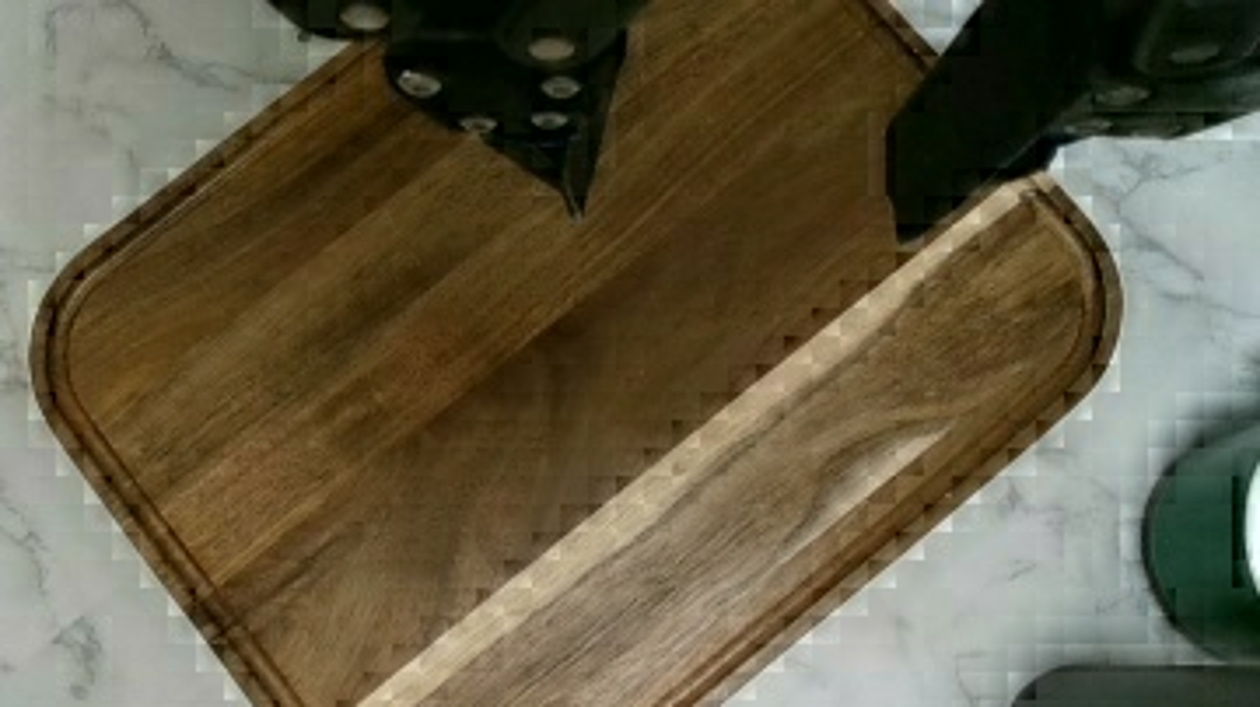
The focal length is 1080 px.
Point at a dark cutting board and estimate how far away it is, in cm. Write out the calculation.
Location: (477, 456)
Opposite edges: (205, 636), (930, 57)
Size in the image = √((930 - 205)² + (636 - 57)²) = 928 px
Real size ≈ 38.9 cm
Distance = focal length × real size / size in the image = 1080 × 38.9 / 928 = 45.3 cm
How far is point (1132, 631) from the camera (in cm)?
44.4
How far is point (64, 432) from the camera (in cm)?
45.6
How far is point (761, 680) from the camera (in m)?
0.443
